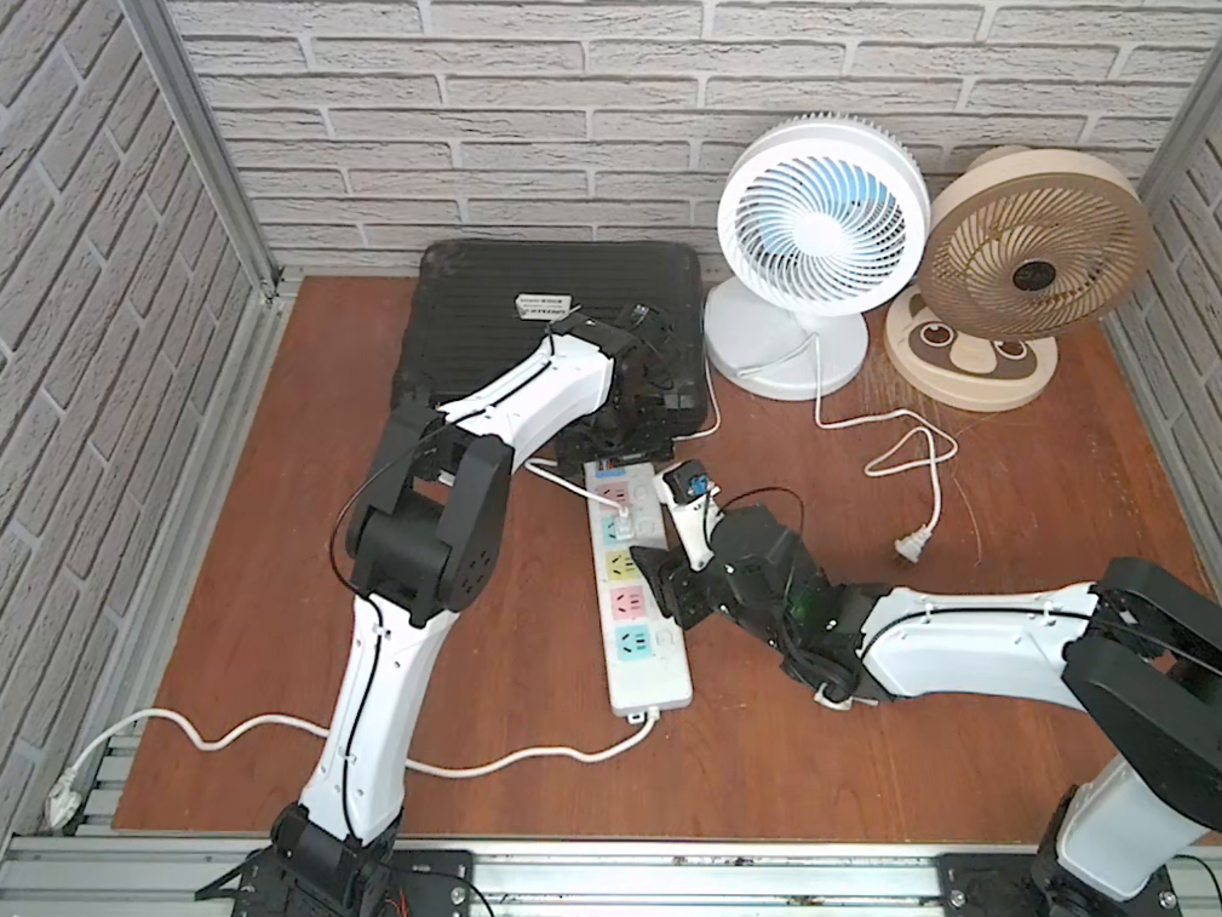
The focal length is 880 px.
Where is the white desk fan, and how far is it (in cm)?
(819, 238), 93.7 cm
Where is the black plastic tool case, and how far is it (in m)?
(475, 304), 1.088 m
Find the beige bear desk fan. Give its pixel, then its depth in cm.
(1027, 250), 92.0 cm
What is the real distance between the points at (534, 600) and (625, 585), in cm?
10.4
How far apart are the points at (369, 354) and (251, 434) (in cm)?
17.3
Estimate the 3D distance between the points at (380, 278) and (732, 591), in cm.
74.6
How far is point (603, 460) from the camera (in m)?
0.92
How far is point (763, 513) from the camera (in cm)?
70.1
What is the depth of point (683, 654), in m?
0.87
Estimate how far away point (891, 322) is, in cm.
115.9
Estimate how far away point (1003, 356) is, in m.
1.11
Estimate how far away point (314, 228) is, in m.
1.21
